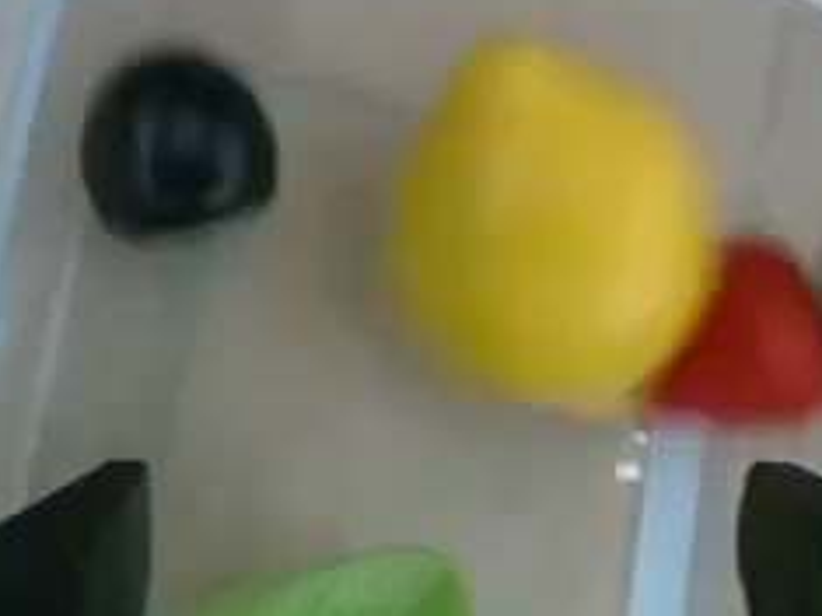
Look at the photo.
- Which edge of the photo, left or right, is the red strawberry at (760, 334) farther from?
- Left
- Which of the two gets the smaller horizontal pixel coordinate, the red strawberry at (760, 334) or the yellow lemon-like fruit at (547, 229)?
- The yellow lemon-like fruit
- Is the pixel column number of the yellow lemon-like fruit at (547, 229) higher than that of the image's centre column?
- Yes
